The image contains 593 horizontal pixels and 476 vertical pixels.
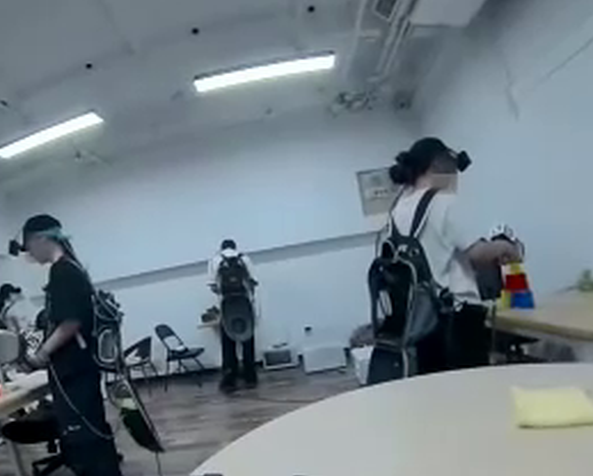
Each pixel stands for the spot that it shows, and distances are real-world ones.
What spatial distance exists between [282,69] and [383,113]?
1.88 metres

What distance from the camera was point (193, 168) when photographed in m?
4.13

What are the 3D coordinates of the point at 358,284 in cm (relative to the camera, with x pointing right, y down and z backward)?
(73.7, 54.1, -404.5)

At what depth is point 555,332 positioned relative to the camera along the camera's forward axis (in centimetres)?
100.0

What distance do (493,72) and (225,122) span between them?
291.0 cm

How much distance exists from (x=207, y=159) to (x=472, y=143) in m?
2.91

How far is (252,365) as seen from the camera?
10.625ft

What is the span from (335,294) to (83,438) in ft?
10.50

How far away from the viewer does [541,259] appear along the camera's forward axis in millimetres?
2400

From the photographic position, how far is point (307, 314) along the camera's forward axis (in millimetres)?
3974

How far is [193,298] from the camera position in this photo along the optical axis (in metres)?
3.95

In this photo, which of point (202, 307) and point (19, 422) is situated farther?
point (202, 307)

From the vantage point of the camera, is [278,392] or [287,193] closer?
[278,392]

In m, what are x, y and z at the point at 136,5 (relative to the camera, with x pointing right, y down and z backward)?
(-1.196, -1.915, -2.389)

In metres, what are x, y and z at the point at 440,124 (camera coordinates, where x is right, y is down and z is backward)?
(1.577, -1.262, -3.713)

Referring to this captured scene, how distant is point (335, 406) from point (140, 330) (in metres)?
3.83

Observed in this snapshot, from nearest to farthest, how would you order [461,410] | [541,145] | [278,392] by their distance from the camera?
[461,410] → [541,145] → [278,392]

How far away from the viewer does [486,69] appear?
273.8 centimetres

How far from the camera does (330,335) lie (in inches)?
155.52

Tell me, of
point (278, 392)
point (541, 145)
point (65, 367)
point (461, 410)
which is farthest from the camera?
point (278, 392)

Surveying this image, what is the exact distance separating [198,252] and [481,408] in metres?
3.77

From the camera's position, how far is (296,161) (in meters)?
4.18

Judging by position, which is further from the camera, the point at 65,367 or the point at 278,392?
the point at 278,392
